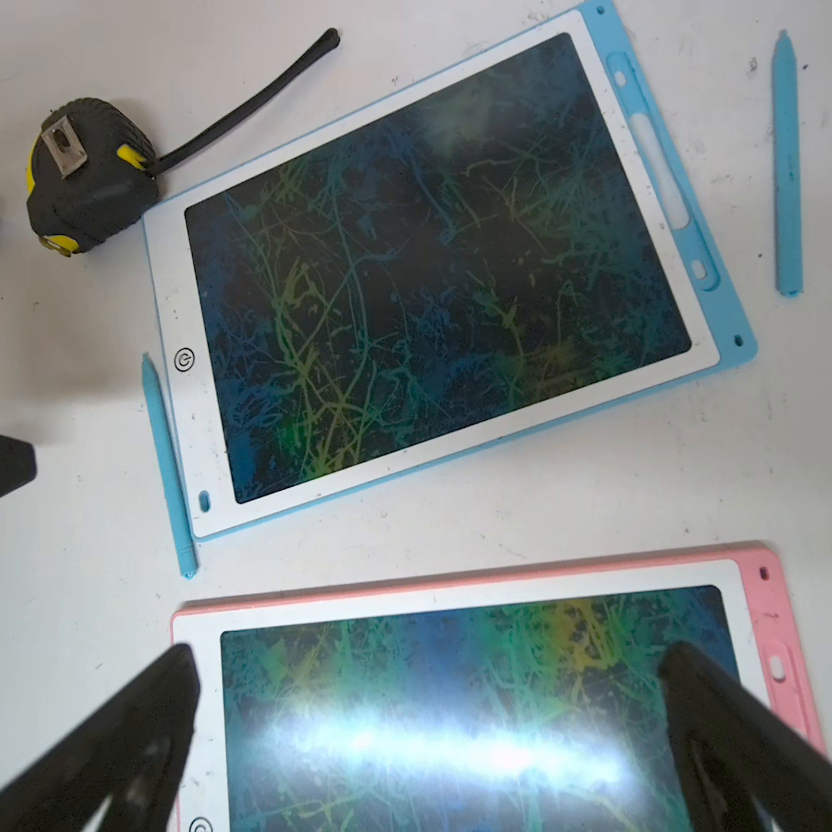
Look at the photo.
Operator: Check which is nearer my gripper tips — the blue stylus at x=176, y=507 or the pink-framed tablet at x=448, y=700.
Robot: pink-framed tablet
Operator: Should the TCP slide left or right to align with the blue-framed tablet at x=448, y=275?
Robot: right
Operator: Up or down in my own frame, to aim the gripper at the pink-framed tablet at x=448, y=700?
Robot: down
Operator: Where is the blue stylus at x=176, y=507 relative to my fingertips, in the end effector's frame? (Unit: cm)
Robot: 13.1 left, 6.6 down and 13.8 forward
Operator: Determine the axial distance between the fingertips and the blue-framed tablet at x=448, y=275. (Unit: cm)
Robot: 17.6
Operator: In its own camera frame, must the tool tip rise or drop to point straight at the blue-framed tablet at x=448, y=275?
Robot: up
